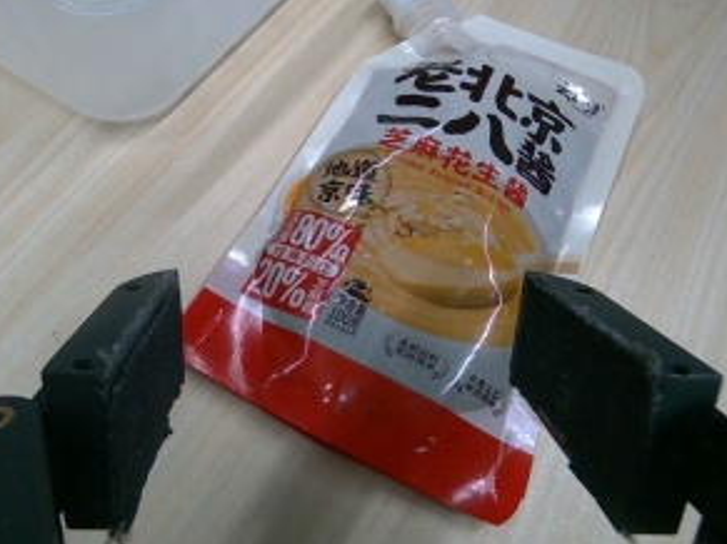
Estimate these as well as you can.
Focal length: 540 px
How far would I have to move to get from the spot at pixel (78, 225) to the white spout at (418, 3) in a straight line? 5.4 inches
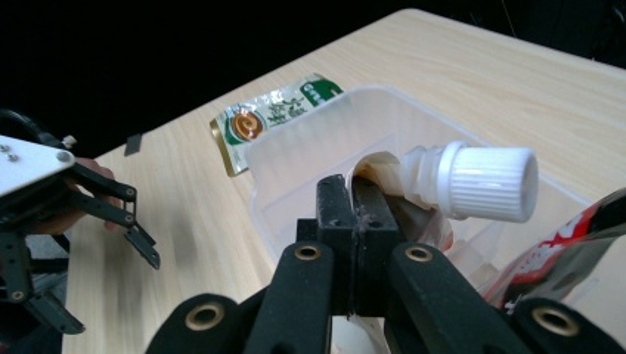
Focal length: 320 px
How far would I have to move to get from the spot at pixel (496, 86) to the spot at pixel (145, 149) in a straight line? 18.1 inches
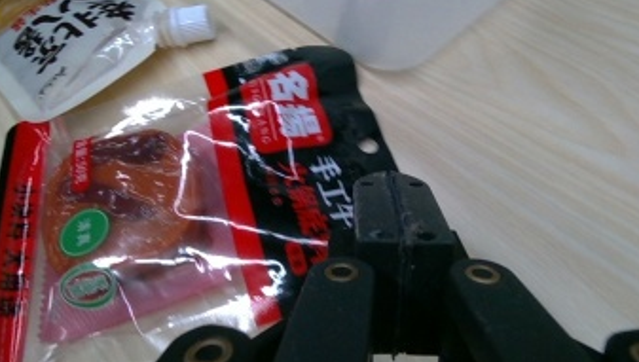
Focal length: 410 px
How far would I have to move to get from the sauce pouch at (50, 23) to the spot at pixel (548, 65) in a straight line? 9.7 inches
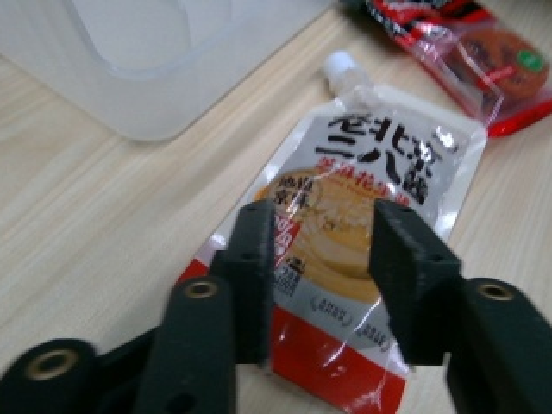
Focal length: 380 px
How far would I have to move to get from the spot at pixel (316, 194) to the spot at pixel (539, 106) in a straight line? 6.3 inches
